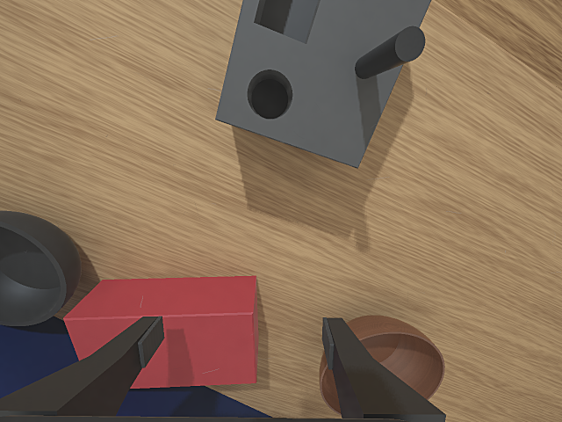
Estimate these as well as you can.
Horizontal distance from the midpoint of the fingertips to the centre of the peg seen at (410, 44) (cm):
12.1 cm
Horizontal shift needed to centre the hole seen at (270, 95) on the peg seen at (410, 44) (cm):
3.7 cm
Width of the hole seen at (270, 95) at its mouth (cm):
1.7 cm
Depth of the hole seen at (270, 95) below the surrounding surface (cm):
2.5 cm
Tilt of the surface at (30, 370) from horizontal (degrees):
90 degrees
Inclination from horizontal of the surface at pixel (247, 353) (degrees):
0 degrees
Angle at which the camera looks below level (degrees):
70 degrees
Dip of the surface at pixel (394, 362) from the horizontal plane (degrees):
49 degrees
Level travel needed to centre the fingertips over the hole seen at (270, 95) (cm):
10.2 cm
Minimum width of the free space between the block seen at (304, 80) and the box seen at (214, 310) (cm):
9.2 cm
